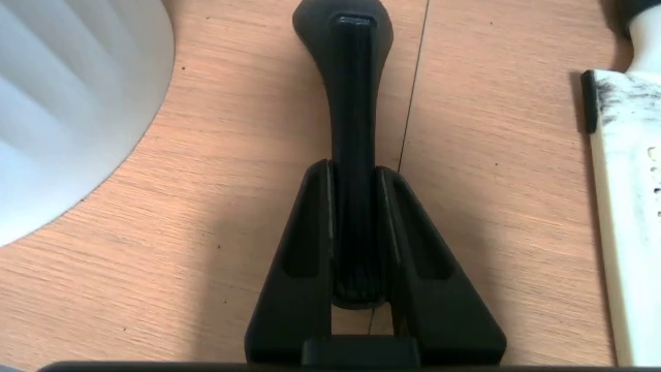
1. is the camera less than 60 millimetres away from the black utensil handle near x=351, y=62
no
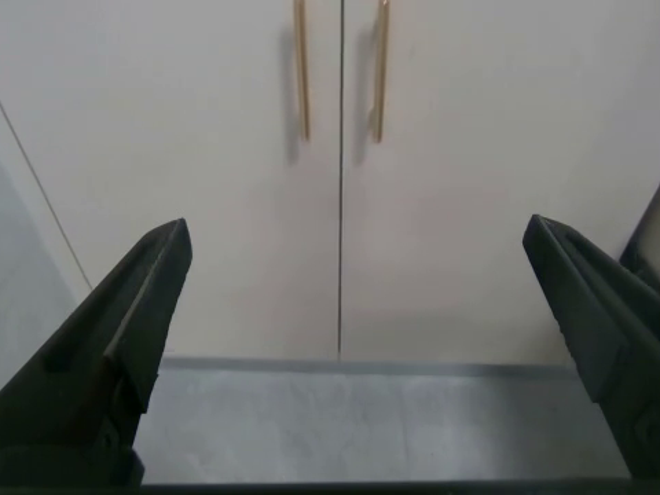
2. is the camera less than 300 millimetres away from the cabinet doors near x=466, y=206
no
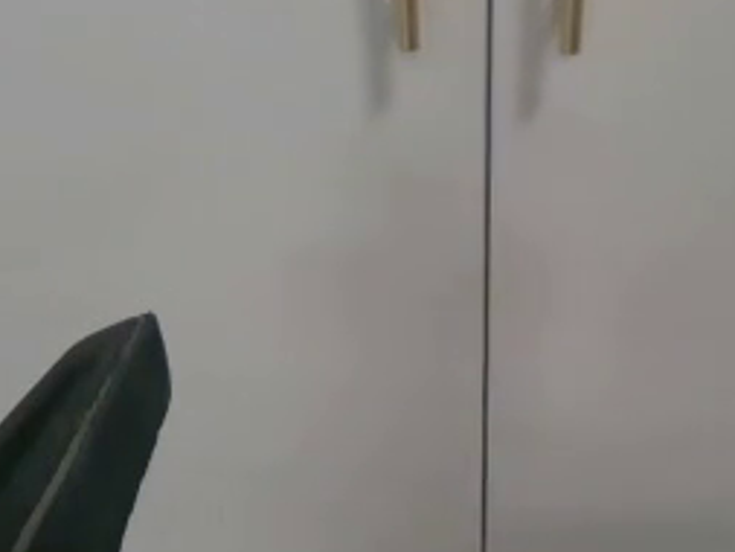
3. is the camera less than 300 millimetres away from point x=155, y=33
no
